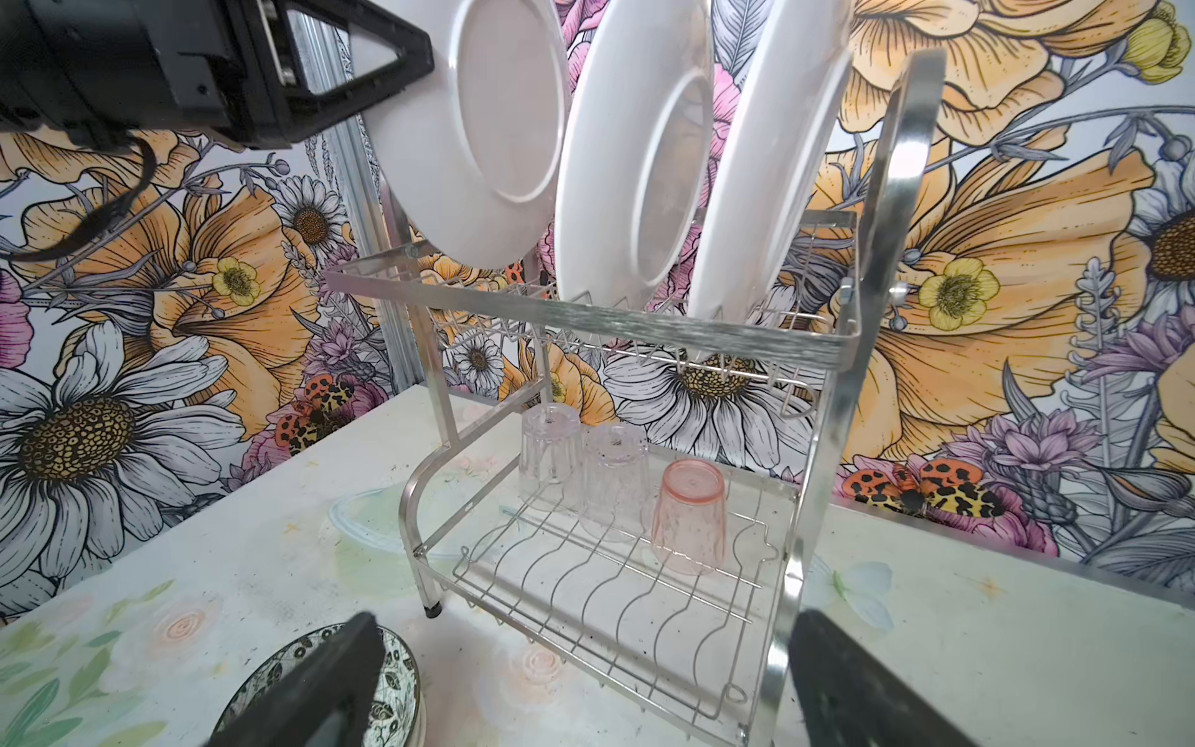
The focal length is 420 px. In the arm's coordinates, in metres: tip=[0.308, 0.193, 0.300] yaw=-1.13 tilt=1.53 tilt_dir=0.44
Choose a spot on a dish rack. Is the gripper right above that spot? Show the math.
Dish rack: at (674, 639)
Where the gripper would land: below the picture
Error right in the picture ≈ 0.071 m
Error up in the picture ≈ 0.182 m
Picture right, in the arm's axes = (cos(yaw), sin(yaw)) = (cos(-1.13), sin(-1.13)) = (0.427, -0.904)
Picture up, in the arm's axes = (-sin(yaw), cos(yaw)) = (0.904, 0.427)
Move = error right × picture right + error up × picture up = 0.071 × (0.427, -0.904) + 0.182 × (0.904, 0.427) = (0.195, 0.014) m
Target = tip + move = (0.308, 0.193) + (0.195, 0.014) = (0.503, 0.207) m
Distance to move = √(0.195² + 0.014²) = 0.196 m
Lined up (within 0.02 m)? 0.196 ≥ 0.02, so no
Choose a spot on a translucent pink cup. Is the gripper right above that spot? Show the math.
Translucent pink cup: at (691, 509)
Where the gripper would land: below the picture
Error right in the picture ≈ 0.085 m
Error up in the picture ≈ 0.213 m
Picture right, in the arm's axes = (cos(yaw), sin(yaw)) = (cos(-1.13), sin(-1.13)) = (0.427, -0.904)
Picture up, in the arm's axes = (-sin(yaw), cos(yaw)) = (0.904, 0.427)
Move = error right × picture right + error up × picture up = 0.085 × (0.427, -0.904) + 0.213 × (0.904, 0.427) = (0.229, 0.014) m
Target = tip + move = (0.308, 0.193) + (0.229, 0.014) = (0.537, 0.207) m
Distance to move = √(0.229² + 0.014²) = 0.229 m
Lined up (within 0.02 m)? 0.229 ≥ 0.02, so no
